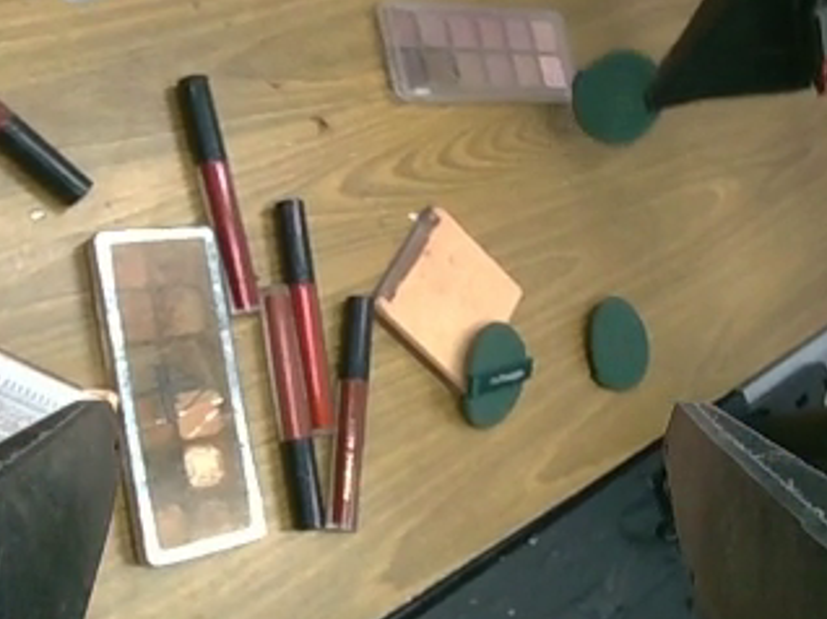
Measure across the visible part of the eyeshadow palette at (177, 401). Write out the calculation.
True size ≈ 12.9 cm
Edges: (149, 230), (204, 556)
Size in the image = √((204 − 149)² + (556 − 230)²) = 331 px
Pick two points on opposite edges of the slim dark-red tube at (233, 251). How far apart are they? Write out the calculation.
True size ≈ 6.4 cm
Edges: (211, 162), (248, 311)
Size in the image = √((248 − 211)² + (311 − 162)²) = 154 px
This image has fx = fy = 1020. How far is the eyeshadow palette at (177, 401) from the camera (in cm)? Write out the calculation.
Distance = focal length × true size ÷ size in the image = 1020 × 12.9 ÷ 331 = 39.8 cm
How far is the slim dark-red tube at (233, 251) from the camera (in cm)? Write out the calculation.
Distance = focal length × true size ÷ size in the image = 1020 × 6.4 ÷ 154 = 42.4 cm
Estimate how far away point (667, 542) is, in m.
0.568
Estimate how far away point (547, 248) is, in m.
0.558
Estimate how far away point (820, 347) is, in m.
0.710
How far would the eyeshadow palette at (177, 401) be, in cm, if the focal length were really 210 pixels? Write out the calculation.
Distance = focal length × true size ÷ size in the image = 210 × 12.9 ÷ 331 = 8.2 cm
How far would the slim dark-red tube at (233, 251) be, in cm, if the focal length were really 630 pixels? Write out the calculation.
Distance = focal length × true size ÷ size in the image = 630 × 6.4 ÷ 154 = 26.2 cm
